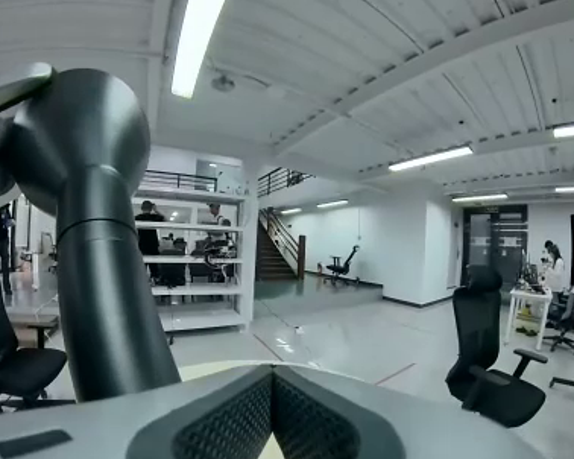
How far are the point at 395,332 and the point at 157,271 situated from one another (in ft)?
12.712

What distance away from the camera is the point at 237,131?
11.242 feet

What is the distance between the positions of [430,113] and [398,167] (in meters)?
0.954

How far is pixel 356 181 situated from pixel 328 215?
5.438 ft

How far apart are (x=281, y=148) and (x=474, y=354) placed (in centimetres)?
359.9

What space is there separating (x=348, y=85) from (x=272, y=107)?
97.1 centimetres

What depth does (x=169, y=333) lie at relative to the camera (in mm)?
2727

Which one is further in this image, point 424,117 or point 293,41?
point 424,117

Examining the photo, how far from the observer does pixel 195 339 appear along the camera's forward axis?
268.8cm

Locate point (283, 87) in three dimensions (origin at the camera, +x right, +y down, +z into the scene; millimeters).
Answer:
(-24, -1339, 2025)

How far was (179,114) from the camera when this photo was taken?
2.834m

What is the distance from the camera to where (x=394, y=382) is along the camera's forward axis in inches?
82.13

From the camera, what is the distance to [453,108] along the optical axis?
94.30 inches

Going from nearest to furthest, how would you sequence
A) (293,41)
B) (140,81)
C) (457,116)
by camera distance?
1. (293,41)
2. (140,81)
3. (457,116)

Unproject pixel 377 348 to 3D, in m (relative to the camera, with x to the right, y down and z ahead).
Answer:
(1.280, 1.634, 2.877)

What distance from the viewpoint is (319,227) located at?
21.653 feet

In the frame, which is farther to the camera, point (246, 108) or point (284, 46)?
point (246, 108)

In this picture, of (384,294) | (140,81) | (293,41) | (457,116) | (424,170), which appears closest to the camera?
(293,41)

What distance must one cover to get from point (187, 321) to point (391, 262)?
15.233ft

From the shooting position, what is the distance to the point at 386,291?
17.749 feet

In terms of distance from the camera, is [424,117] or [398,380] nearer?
[398,380]

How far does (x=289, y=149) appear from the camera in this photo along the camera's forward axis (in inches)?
142.94

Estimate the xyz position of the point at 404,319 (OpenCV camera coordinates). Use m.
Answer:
(2.298, 1.704, 4.030)
